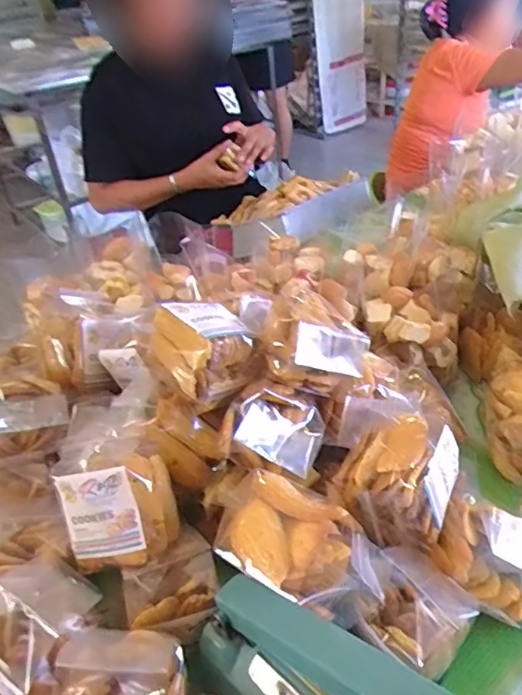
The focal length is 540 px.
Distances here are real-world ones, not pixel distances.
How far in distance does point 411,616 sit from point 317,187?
0.94 meters

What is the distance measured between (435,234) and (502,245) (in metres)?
0.15

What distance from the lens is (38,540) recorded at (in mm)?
508

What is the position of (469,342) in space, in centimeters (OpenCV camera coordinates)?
(28.6, -0.7, 73.6)

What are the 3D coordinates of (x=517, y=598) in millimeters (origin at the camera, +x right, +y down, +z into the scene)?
(212, 208, 445)

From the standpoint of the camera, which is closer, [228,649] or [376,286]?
[228,649]

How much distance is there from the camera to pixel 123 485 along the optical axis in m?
0.46

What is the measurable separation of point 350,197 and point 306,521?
3.046ft

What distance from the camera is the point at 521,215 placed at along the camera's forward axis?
72.7 centimetres

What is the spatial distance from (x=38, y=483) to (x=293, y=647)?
1.050 ft

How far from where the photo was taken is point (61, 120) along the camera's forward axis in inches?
84.37

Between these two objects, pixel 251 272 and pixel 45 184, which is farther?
pixel 45 184

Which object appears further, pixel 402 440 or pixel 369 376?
pixel 369 376

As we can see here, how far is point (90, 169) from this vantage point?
115.6cm

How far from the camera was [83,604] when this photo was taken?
0.43m

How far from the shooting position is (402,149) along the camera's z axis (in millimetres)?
1718

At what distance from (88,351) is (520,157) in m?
0.88

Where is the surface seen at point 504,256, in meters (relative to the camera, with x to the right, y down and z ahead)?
(0.297, -0.111, 0.655)

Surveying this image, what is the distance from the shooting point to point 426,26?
160.5cm

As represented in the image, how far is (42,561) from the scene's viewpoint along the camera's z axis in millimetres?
489

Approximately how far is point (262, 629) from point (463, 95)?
1.55 m

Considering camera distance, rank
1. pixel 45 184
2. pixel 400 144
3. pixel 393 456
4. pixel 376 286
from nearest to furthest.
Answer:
pixel 393 456 < pixel 376 286 < pixel 400 144 < pixel 45 184

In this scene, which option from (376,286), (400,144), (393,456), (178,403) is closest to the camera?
(393,456)
